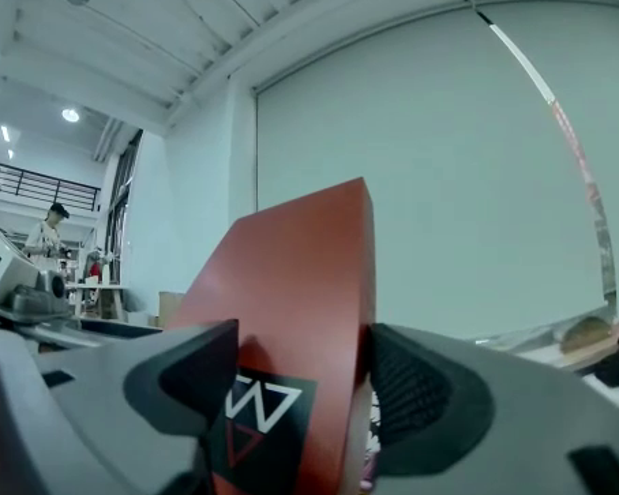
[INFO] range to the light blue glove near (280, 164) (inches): not visible
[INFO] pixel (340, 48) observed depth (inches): 39.4
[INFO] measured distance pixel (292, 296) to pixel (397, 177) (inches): 35.6
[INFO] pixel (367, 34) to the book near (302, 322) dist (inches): 65.2
